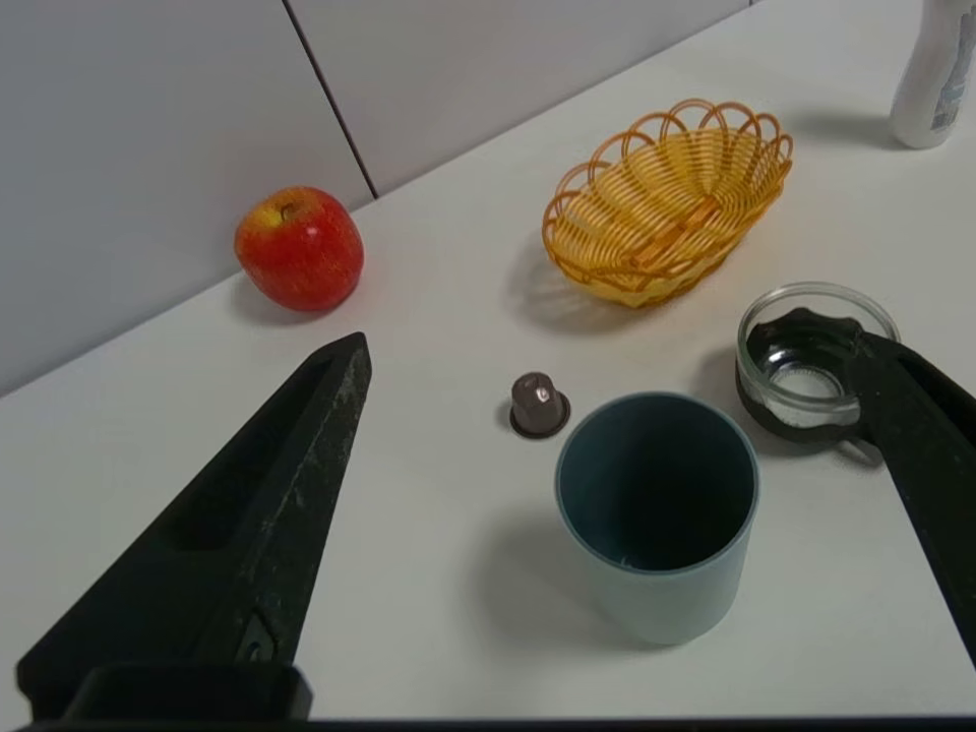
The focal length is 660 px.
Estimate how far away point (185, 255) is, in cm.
47.9
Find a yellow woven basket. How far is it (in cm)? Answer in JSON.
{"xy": [666, 199], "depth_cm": 44.9}
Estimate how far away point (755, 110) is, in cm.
52.6
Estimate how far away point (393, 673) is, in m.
0.304
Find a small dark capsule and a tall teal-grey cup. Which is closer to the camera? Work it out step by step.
Small dark capsule: pixel (539, 403), depth ≈ 35.6 cm
Tall teal-grey cup: pixel (655, 515), depth ≈ 31.3 cm
Comparison: 31.3 < 35.6
Answer: tall teal-grey cup
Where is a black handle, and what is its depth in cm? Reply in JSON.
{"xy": [811, 361], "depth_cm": 35.9}
